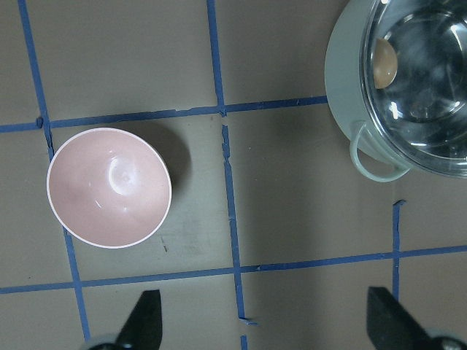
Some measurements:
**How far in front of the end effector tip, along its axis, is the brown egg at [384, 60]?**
246 millimeters.

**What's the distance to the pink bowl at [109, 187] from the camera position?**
466 millimeters.

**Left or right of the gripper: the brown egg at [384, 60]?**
Right, as far as I can tell.

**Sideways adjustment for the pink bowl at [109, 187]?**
186 millimeters left, roughly.

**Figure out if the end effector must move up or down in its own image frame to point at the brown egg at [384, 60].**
Camera frame says up.

